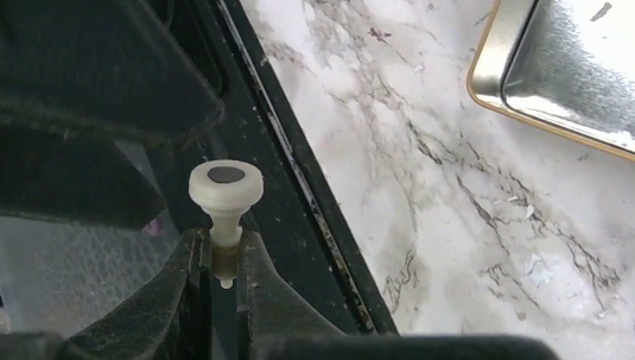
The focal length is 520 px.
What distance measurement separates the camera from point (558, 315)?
0.879ft

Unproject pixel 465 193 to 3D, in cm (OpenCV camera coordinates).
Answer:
(7.8, 0.7, 28.8)

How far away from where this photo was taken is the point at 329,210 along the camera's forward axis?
1.114 feet

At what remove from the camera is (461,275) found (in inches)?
11.56

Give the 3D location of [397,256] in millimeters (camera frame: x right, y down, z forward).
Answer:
(46, 45, 314)

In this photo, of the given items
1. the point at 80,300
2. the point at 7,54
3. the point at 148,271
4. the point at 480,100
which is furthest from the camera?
the point at 80,300

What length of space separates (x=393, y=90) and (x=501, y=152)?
6.9cm

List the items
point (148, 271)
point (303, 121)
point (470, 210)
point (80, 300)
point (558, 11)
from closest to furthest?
1. point (558, 11)
2. point (470, 210)
3. point (303, 121)
4. point (148, 271)
5. point (80, 300)

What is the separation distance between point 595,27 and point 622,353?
14.8 centimetres

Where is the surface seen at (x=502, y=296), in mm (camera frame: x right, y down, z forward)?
(94, 60, 282)

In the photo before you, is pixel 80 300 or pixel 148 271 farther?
pixel 80 300

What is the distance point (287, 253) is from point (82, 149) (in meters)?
0.23

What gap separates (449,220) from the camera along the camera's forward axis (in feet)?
0.97

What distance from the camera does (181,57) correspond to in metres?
0.09

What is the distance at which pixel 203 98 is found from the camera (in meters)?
0.09

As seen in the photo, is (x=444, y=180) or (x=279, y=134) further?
(x=279, y=134)

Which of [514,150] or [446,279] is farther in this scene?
[446,279]

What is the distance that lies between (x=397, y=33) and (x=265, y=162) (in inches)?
4.93

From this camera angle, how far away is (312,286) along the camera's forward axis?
350 millimetres

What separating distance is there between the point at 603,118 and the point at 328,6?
16.5 centimetres

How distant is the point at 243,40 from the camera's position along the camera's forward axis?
14.48 inches

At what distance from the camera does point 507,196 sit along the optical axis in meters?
0.28
